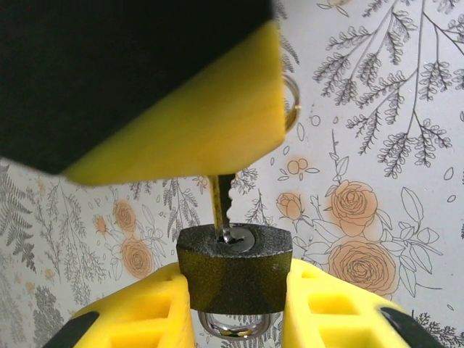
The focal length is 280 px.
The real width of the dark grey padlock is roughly 3.1 centimetres.
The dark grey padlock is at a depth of 7.4 centimetres.
